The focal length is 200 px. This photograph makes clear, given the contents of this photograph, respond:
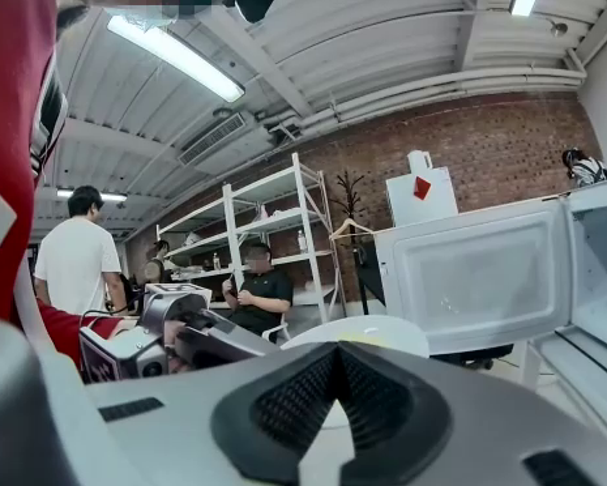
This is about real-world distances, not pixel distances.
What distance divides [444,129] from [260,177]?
7.722 feet

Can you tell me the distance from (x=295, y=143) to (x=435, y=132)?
1637mm

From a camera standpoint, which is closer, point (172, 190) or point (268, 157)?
point (268, 157)

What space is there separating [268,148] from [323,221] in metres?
1.27

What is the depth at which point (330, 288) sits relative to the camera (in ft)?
6.73

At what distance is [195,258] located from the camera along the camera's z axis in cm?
325.1

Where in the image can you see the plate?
[363, 335]

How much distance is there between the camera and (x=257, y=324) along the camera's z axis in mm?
1522

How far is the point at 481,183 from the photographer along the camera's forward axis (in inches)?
57.02

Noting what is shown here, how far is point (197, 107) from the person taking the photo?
1.81 metres

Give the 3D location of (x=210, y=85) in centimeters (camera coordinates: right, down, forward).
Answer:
(-77.7, -122.6, 128.5)

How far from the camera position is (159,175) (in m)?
2.96

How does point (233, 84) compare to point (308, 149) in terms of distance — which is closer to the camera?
point (233, 84)

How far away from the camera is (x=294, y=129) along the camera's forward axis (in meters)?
2.17

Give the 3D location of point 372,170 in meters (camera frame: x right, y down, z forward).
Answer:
(0.738, -0.801, 1.986)

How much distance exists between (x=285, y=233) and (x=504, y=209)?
2.29 meters

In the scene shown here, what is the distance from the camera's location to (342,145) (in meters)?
2.13

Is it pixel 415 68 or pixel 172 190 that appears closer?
pixel 415 68
